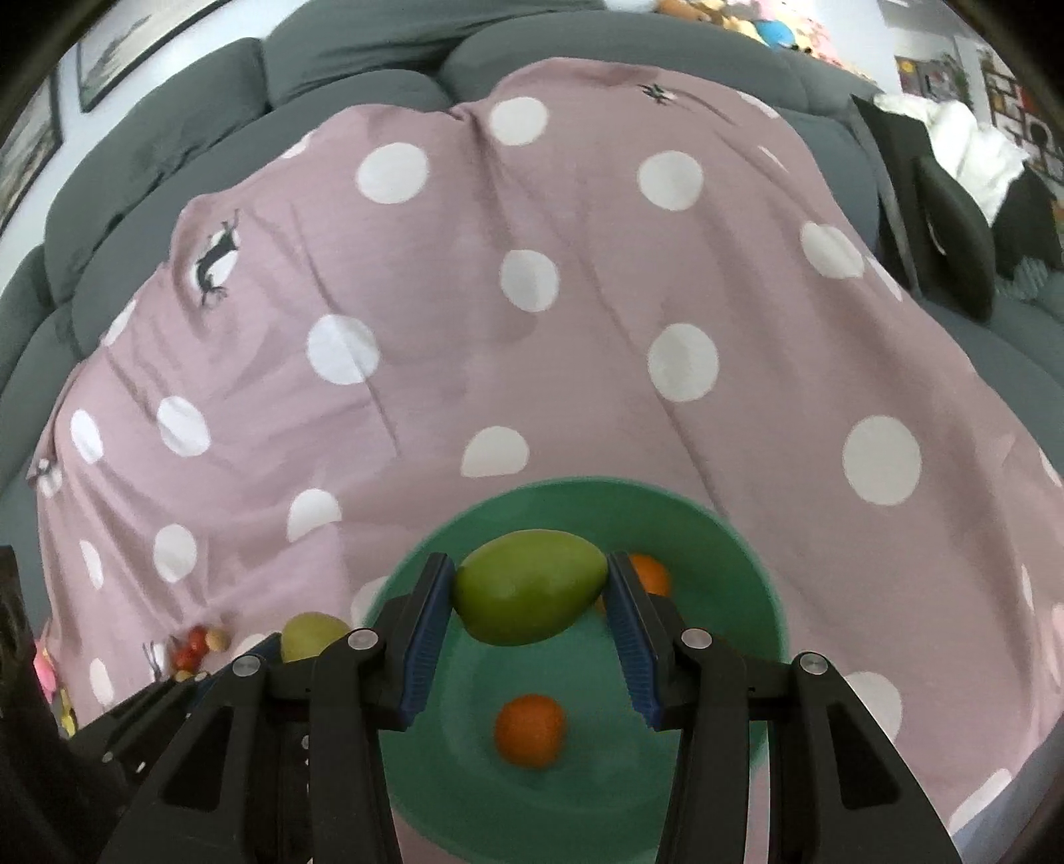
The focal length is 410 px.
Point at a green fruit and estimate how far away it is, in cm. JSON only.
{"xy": [523, 586], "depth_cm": 10.3}
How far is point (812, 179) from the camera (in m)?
0.316
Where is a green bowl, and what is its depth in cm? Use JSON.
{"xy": [456, 754], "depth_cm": 18.6}
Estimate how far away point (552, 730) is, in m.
0.170
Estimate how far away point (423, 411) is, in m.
0.395
